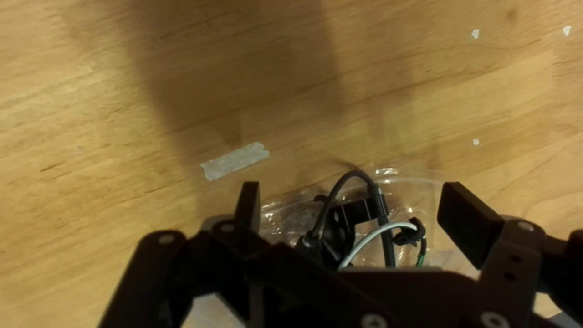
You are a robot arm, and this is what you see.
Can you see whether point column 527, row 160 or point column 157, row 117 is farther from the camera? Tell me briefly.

Point column 527, row 160.

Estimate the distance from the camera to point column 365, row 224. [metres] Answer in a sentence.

Point column 365, row 224 sits about 0.235m away.

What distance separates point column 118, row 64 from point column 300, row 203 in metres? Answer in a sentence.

That's roughly 0.141m.

